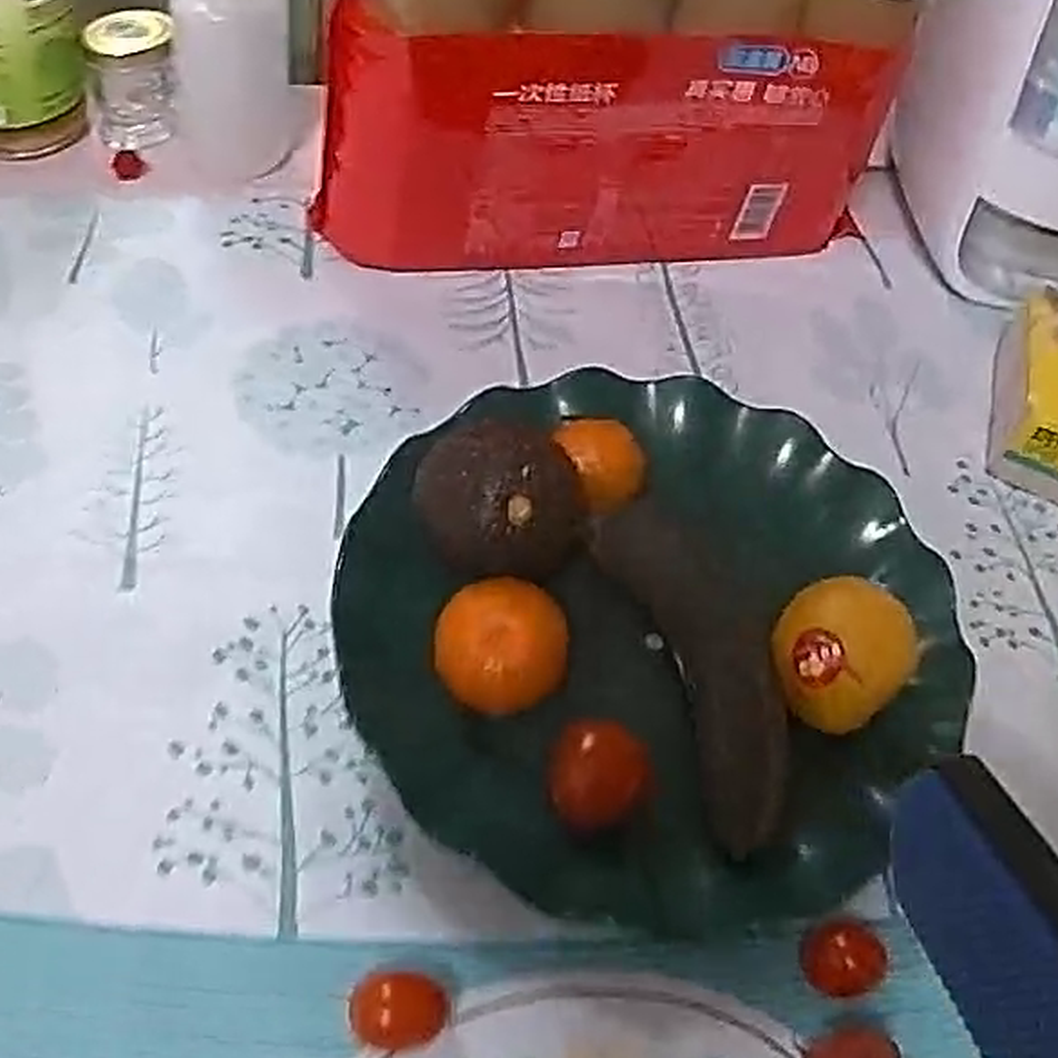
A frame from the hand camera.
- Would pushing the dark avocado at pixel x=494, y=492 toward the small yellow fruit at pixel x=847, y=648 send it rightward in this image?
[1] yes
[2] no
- 1
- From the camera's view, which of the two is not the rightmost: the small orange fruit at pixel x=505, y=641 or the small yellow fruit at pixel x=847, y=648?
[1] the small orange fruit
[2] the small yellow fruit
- 1
